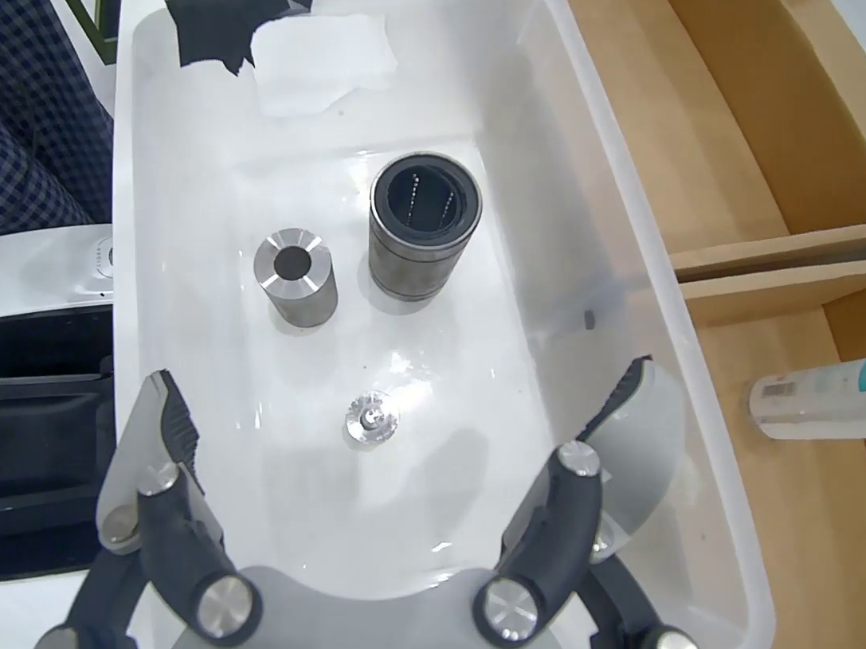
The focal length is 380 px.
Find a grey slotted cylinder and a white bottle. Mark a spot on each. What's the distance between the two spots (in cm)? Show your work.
Grey slotted cylinder: at (293, 269), depth ~ 19.3 cm
White bottle: at (789, 400), depth ~ 19.2 cm
Gap in the image plane ~ 28.2 cm
Depth gap = 19.3 - 19.2 = 0.1 cm
Total distance = sqrt(gap in the image plane**2 + depth gap**2) = sqrt(28.2**2 + 0.1**2) = 28.2 cm
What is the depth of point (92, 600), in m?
0.071
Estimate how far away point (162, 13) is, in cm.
15.8
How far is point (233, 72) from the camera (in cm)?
18.9
